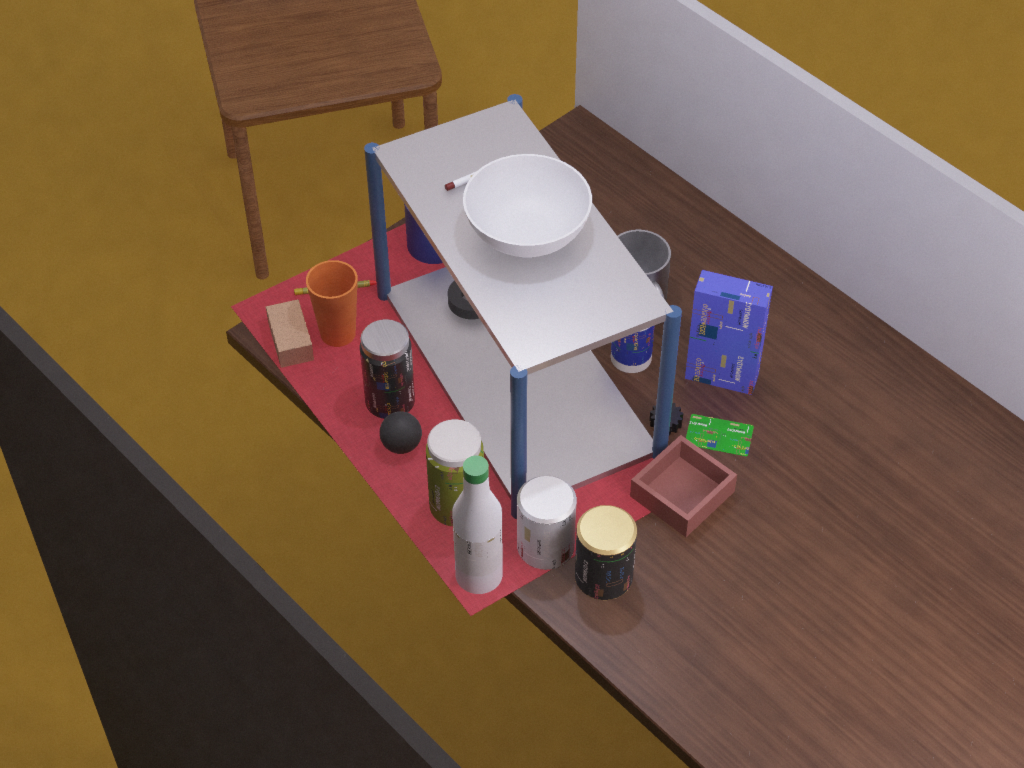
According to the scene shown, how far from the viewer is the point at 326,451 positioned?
3.54 metres

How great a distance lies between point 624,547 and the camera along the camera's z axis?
2203 millimetres

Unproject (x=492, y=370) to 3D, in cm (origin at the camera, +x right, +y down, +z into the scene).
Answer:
(-2.7, -1.9, 250.4)

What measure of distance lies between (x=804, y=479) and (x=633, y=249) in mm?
419

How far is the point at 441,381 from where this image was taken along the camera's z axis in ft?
8.17

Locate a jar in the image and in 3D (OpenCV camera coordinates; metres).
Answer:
(387, 368), at (-0.163, -0.020, 2.375)

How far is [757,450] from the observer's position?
243.2cm

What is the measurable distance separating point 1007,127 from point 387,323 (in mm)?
2215

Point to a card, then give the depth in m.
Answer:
(720, 434), 2.448 m

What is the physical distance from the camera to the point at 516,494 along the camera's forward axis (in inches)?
91.25

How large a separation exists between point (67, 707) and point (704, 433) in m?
1.37

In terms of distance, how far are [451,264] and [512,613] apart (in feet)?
3.93

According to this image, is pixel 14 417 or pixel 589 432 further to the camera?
pixel 589 432

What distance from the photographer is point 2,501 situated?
3467 mm

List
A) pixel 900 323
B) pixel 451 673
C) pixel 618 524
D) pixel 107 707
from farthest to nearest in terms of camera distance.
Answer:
pixel 451 673 > pixel 107 707 > pixel 900 323 > pixel 618 524

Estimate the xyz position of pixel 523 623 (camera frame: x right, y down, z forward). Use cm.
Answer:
(2.1, 43.5, 329.1)

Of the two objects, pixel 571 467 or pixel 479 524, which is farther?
pixel 571 467

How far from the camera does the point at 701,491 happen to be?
2384 mm

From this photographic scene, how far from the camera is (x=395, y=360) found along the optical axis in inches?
93.43
